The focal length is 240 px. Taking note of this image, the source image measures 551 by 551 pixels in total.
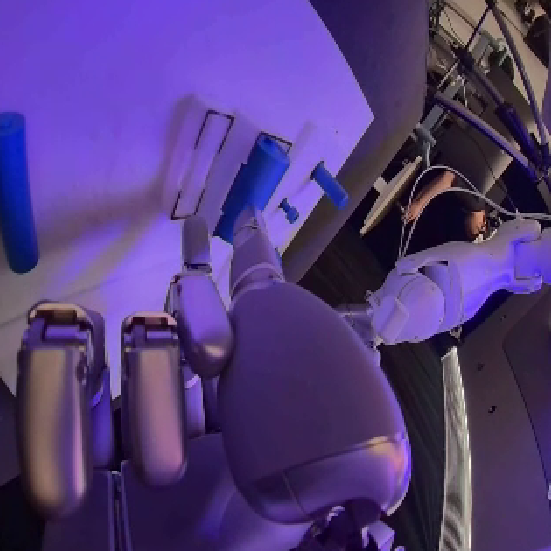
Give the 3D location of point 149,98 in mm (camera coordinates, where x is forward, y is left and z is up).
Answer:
(80, 51, 61)

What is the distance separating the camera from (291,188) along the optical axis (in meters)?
0.238

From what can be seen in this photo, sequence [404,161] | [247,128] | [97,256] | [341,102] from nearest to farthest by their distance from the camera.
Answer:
[97,256] → [247,128] → [341,102] → [404,161]

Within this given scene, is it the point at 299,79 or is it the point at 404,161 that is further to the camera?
the point at 404,161

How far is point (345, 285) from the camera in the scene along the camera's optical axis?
1861mm

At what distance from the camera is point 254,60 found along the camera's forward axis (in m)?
0.106

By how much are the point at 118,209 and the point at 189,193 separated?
4.2cm

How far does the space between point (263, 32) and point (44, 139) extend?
10.8 cm

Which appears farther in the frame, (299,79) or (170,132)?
(299,79)

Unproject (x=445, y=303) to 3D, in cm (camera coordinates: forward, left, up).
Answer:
(33.2, -27.8, -3.2)

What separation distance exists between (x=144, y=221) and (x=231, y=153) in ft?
0.203

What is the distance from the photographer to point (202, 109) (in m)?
0.104

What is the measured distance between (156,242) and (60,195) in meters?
0.074

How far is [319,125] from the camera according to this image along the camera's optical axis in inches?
7.75

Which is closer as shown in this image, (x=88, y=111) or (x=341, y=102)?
(x=88, y=111)

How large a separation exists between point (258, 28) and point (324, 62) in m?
0.071

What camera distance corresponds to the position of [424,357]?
223.9 cm

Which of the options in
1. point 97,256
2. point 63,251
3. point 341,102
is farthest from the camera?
point 341,102

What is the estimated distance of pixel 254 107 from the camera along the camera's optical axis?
13.0 centimetres

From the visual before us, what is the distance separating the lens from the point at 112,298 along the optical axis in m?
0.142

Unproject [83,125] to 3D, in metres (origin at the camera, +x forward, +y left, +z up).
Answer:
(0.064, 0.072, 0.049)

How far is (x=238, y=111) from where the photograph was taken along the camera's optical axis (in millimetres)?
123

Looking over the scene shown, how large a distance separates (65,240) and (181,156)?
0.070 m
